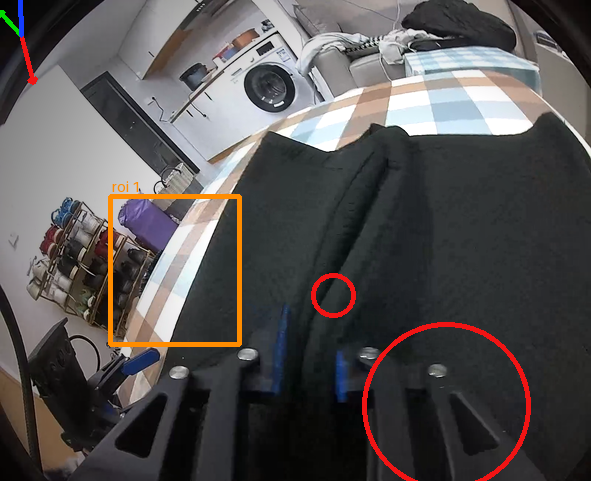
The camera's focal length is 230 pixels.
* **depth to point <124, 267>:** 1.32 m.
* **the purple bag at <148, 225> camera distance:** 1.36 m.
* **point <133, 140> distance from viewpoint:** 2.14 m.
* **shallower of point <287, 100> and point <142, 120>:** Point <287, 100>.
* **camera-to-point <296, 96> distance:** 1.70 m.
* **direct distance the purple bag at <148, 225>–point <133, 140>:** 2.01 m.
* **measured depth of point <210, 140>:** 2.58 m.
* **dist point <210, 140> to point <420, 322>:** 3.23 m.
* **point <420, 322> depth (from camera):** 0.11 m.
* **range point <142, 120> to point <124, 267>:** 2.20 m.
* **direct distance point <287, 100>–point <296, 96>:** 0.09 m.
